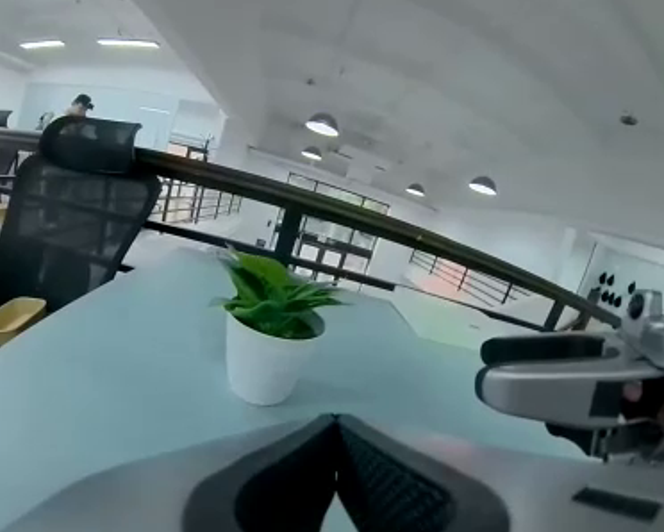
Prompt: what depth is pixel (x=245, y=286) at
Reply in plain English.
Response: Estimated at 10.0 inches.

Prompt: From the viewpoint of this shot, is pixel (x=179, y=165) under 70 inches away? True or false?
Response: True.

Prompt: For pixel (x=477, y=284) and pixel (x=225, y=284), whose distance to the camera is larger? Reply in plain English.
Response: Pixel (x=477, y=284) is the more distant one.

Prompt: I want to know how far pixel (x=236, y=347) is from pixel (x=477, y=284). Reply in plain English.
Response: Somewhere around 232.4 inches.

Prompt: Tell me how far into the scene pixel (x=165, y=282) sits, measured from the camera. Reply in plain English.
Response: Looks like 19.4 inches.

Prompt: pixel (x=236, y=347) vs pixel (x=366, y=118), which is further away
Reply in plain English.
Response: Pixel (x=366, y=118) is the more distant one.

